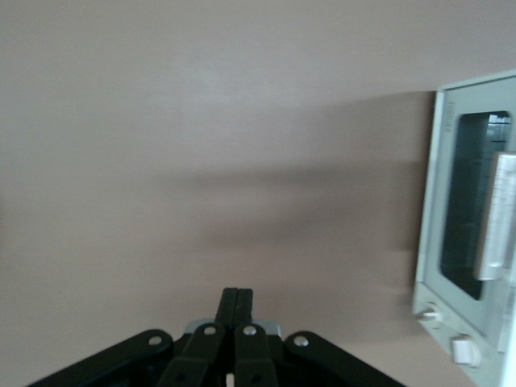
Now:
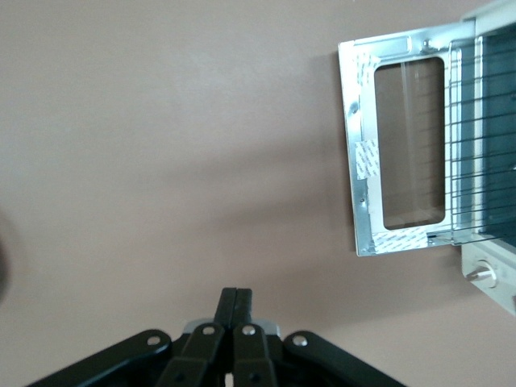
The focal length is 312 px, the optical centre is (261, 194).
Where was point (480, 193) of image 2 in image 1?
[437, 241]
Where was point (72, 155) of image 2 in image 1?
[70, 140]
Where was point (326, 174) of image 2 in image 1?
[305, 201]
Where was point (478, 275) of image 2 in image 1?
[425, 315]
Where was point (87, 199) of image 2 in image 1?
[74, 185]
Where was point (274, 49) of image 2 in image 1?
[278, 81]
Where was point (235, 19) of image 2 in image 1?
[247, 48]
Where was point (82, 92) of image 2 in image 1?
[92, 84]
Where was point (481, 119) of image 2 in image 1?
[446, 177]
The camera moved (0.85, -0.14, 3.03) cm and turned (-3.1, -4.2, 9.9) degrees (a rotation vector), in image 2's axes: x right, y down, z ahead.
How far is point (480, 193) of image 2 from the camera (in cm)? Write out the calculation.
Same point in image 1: (437, 241)
Lens distortion: small
Without the rotation = (437, 241) rotated by (3.1, 4.2, -9.9) degrees = (472, 192)
Parallax in x = 472 − 480 = -8 px, too small to triangulate
Depth by eye ≈ 42.1 cm
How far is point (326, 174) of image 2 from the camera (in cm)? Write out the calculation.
Same point in image 1: (305, 201)
Lens distortion: small
Without the rotation = (305, 201) rotated by (3.1, 4.2, -9.9) degrees = (328, 174)
Parallax in x = 328 − 326 = 2 px, too small to triangulate
Depth by eye ≈ 45.6 cm
